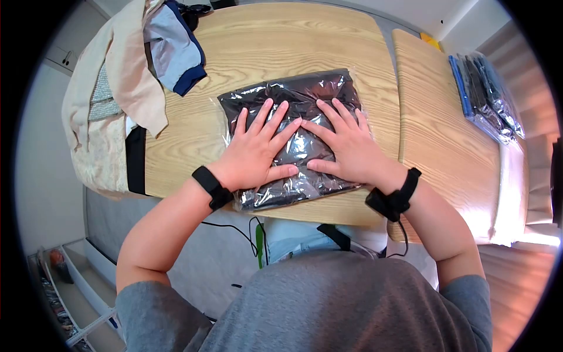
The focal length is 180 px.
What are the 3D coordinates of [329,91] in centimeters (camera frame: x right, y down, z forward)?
(6.7, -16.1, 28.3)

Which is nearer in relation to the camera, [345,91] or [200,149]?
[345,91]

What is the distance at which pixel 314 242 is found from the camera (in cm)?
45.1

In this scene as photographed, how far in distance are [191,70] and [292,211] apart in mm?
384

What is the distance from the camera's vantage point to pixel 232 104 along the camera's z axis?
28.1 centimetres

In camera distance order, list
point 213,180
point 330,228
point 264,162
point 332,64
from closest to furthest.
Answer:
1. point 213,180
2. point 264,162
3. point 332,64
4. point 330,228

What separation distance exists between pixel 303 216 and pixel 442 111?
1.362 ft

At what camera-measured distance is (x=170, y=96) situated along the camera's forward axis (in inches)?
12.91

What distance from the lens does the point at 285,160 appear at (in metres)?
0.296

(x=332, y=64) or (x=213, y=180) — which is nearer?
(x=213, y=180)

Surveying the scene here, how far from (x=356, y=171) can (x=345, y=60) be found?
25.8 centimetres

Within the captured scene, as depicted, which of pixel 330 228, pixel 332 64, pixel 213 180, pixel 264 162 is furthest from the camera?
pixel 330 228

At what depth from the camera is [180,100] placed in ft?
1.072

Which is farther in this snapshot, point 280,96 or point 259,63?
point 259,63

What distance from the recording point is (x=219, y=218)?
3.543 feet

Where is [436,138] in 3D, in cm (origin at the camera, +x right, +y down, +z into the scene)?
(32.8, -10.1, 30.0)

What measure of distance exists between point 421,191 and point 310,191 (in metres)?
0.174

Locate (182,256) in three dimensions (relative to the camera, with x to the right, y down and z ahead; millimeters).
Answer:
(-805, 548, 1078)

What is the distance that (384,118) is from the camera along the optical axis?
1.027ft

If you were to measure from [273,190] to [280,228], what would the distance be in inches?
11.16

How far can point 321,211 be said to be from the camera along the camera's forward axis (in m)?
0.313

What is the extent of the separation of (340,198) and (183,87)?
0.416 metres

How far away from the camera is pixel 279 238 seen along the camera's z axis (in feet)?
1.696
